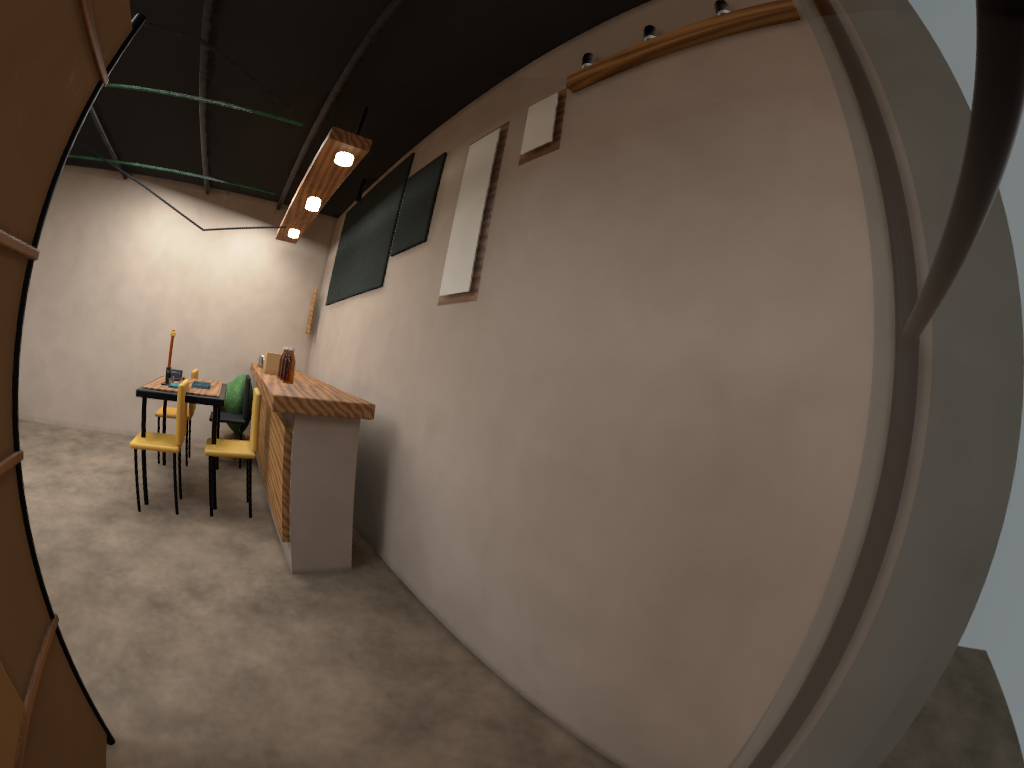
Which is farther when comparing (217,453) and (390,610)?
(217,453)

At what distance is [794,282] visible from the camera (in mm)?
687

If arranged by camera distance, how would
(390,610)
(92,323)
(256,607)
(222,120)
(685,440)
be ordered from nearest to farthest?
(685,440) → (256,607) → (390,610) → (222,120) → (92,323)

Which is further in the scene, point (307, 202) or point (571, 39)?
point (307, 202)

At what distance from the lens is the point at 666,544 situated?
2.825ft

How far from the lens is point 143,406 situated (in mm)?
1669

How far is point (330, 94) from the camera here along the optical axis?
1717mm

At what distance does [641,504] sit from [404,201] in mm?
2343

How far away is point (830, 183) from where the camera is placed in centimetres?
60.2

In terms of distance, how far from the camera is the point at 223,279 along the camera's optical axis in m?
3.302

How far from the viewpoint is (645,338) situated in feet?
3.223

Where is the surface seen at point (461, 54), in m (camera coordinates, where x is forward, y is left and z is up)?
(1.495, 0.260, 1.695)

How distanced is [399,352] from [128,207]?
3842 mm

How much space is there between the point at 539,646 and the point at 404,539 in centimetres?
100.3

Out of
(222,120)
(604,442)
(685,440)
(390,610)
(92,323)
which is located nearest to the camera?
(685,440)

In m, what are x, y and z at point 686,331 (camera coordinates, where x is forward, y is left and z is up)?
(0.893, -0.431, 0.130)

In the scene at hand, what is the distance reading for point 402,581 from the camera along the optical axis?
1863 mm

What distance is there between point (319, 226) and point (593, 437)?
14.045ft

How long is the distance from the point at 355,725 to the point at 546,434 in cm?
117.0

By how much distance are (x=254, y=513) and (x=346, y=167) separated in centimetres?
233.2

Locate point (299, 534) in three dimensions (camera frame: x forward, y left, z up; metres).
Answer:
(1.659, 1.066, -0.755)

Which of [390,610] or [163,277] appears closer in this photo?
[390,610]

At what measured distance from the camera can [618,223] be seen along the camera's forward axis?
1.077 m
